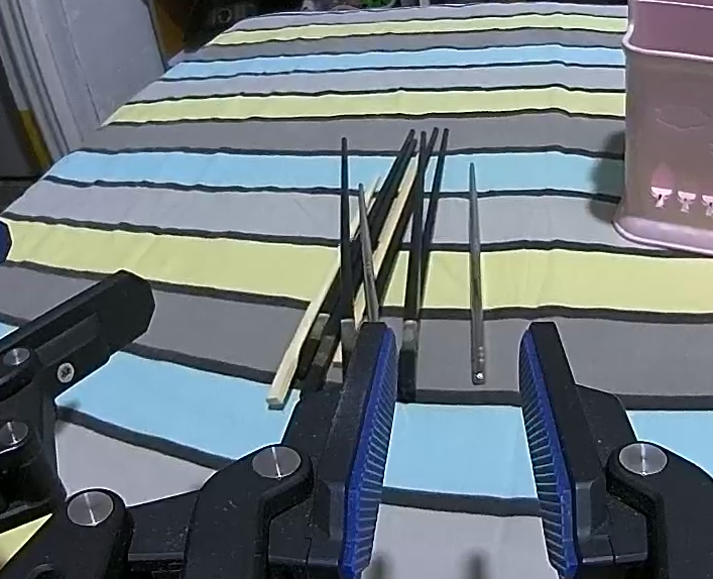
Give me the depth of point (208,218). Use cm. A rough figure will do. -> 42 centimeters
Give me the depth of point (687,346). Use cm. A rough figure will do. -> 25 centimeters
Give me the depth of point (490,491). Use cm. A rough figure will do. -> 23 centimeters
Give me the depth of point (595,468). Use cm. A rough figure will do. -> 8 centimeters
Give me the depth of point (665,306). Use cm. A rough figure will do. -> 27 centimeters
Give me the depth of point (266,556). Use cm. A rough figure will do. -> 7 centimeters
